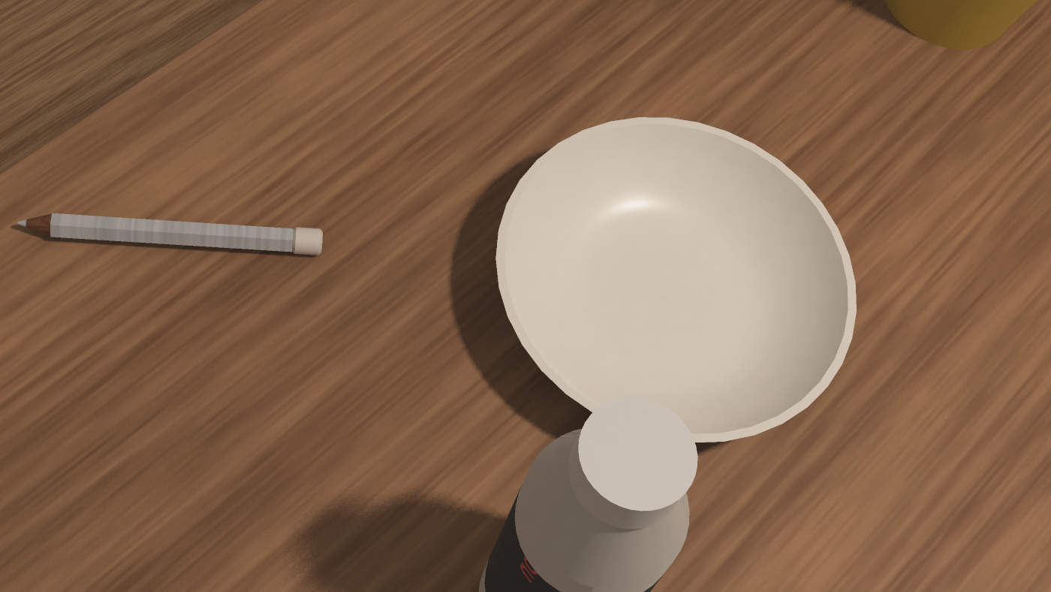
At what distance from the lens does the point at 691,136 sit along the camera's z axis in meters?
0.545

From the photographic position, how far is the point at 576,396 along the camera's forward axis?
19.14 inches

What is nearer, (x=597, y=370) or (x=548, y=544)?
(x=548, y=544)

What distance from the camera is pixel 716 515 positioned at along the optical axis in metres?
0.503

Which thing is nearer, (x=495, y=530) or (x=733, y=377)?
(x=495, y=530)

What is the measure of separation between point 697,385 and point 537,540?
0.139 m

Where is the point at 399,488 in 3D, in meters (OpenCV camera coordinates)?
(-0.040, 0.062, 0.489)

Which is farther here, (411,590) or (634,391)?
(634,391)

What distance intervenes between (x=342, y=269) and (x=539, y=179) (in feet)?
0.244

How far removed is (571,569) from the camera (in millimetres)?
393

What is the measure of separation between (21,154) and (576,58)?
1086 millimetres

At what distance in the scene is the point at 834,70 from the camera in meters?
0.600

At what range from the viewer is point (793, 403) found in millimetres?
499

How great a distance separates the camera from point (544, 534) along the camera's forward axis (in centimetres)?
39.4

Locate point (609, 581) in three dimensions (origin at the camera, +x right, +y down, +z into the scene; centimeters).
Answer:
(2.2, 7.4, 39.4)

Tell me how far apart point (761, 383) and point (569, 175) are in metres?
0.099

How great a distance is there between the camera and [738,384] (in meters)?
0.520

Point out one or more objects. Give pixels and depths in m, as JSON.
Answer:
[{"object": "bottle", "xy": [600, 505], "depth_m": 0.371}]
